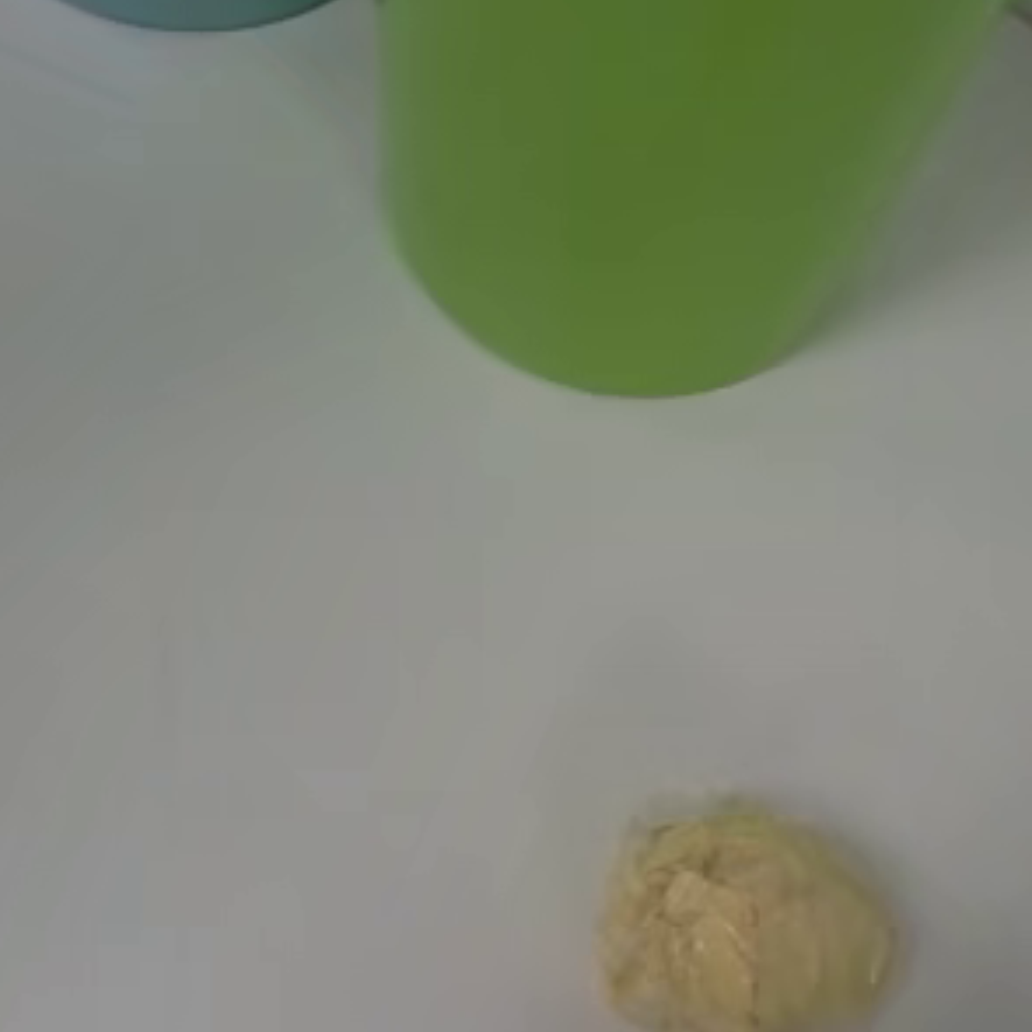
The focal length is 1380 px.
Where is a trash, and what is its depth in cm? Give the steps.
Location: (746, 942)
Endpoints: (611, 871), (877, 1004)
Size in pixels = sqrt((877 - 611)^2 + (1004 - 871)^2) = 297 px
Real size: about 6.7 cm
Distance from the camera = focal length * real size / size in pixels = 1380 * 6.7 / 297 = 31.1 cm
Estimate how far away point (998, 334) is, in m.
0.42
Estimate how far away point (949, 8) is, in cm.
26.9
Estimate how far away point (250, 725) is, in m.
0.36
